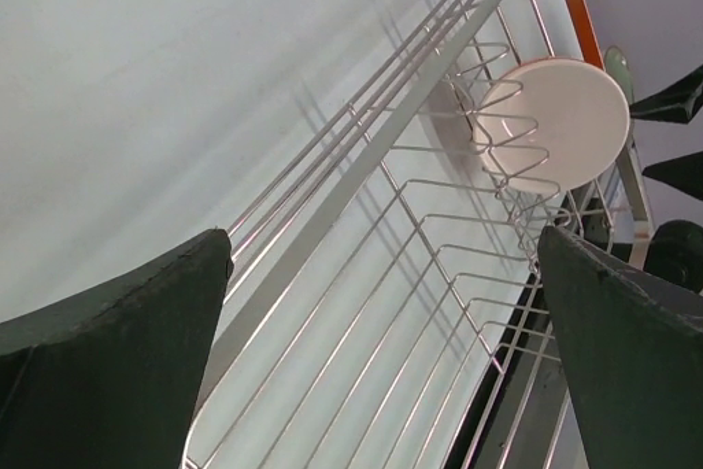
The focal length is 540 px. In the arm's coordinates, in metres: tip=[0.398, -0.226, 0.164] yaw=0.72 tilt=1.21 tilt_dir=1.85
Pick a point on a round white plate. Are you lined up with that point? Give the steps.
Round white plate: pixel (555, 117)
Where the gripper would land if lowered straight down: (134, 244)
Error right in the picture ≈ 0.268 m
Error up in the picture ≈ 0.095 m
Picture right, in the arm's axes = (cos(yaw), sin(yaw)) = (cos(0.72), sin(0.72)) = (0.752, 0.659)
Picture up, in the arm's axes = (-sin(yaw), cos(yaw)) = (-0.659, 0.752)
Move = error right × picture right + error up × picture up = 0.268 × (0.752, 0.659) + 0.095 × (-0.659, 0.752) = (0.139, 0.248) m
Goal = tip + move = (0.398, -0.226) + (0.139, 0.248) = (0.537, 0.022) m
Length of the move = √(0.139² + 0.248²) = 0.284 m
Lined up (within 0.02 m)? 0.284 ≥ 0.02, so no
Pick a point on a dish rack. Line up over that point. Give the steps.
Dish rack: pixel (385, 309)
Where the gripper would land if lowered straight down: (134, 244)
Error right in the picture ≈ 0.187 m
Error up in the picture ≈ -0.046 m
Picture right, in the arm's axes = (cos(yaw), sin(yaw)) = (cos(0.72), sin(0.72)) = (0.752, 0.659)
Picture up, in the arm's axes = (-sin(yaw), cos(yaw)) = (-0.659, 0.752)
Move = error right × picture right + error up × picture up = 0.187 × (0.752, 0.659) + (-0.046) × (-0.659, 0.752) = (0.171, 0.089) m
Goal = tip + move = (0.398, -0.226) + (0.171, 0.089) = (0.569, -0.137) m
Length of the move = √(0.171² + 0.089²) = 0.193 m
Lined up to begin with (within 0.02 m)? 0.193 ≥ 0.02, so no
